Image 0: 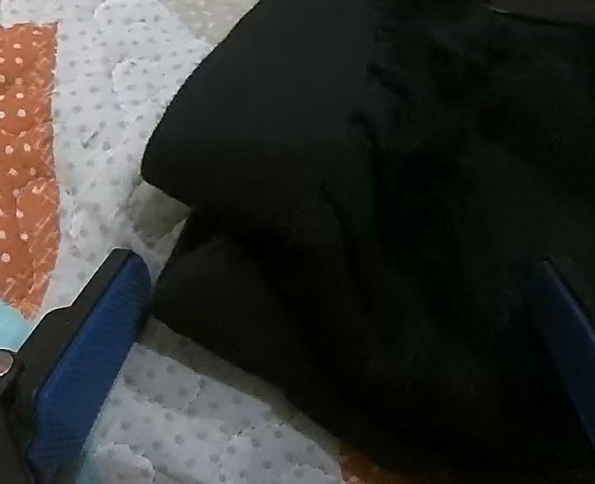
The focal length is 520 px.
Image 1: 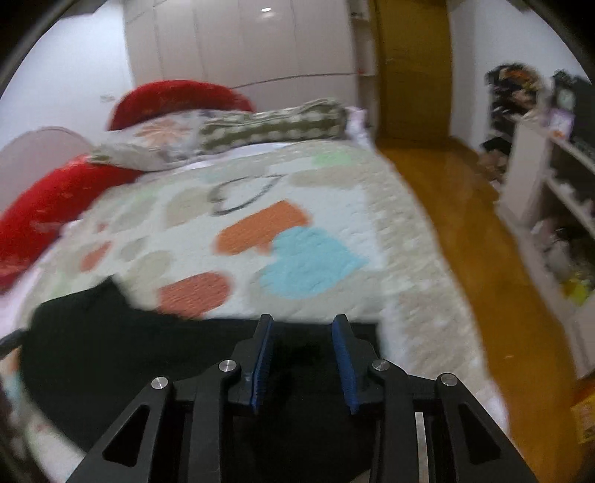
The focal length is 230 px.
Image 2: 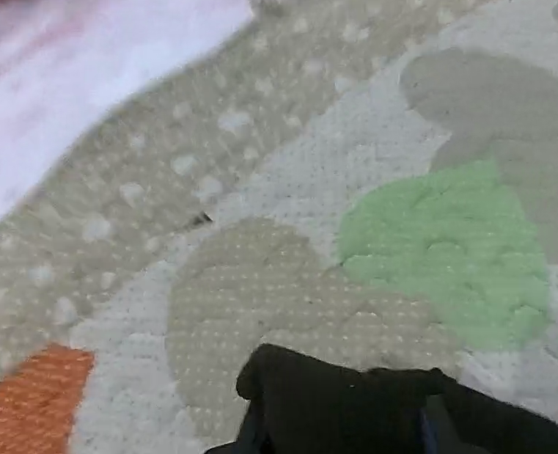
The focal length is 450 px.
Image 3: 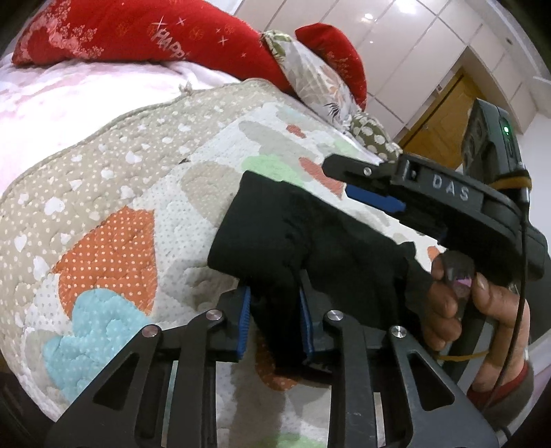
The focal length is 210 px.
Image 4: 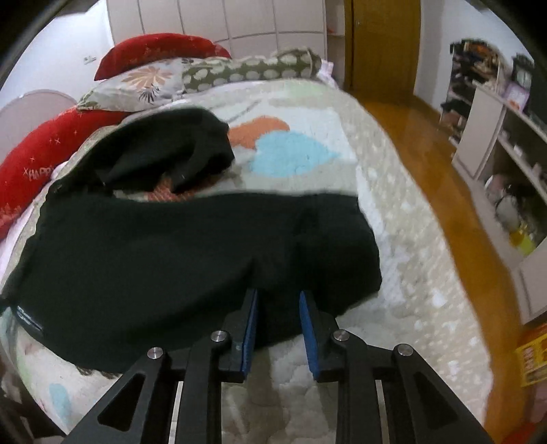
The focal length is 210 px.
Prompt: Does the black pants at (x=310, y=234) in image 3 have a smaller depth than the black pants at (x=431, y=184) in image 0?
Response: No.

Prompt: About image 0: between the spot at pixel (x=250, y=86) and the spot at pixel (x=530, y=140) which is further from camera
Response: spot at pixel (x=530, y=140)

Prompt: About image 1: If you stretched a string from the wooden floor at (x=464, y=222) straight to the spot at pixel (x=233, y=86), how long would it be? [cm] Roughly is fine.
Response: 208

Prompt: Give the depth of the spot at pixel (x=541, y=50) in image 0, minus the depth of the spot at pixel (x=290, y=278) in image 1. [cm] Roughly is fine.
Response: -7

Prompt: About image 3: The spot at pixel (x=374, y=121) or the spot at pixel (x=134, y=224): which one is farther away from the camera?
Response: spot at pixel (x=374, y=121)

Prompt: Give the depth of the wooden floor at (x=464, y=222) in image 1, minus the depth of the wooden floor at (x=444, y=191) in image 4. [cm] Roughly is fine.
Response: 16

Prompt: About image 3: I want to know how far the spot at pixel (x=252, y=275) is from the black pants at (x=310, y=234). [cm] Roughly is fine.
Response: 7

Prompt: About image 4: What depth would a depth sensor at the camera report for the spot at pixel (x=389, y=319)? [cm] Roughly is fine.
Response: 12

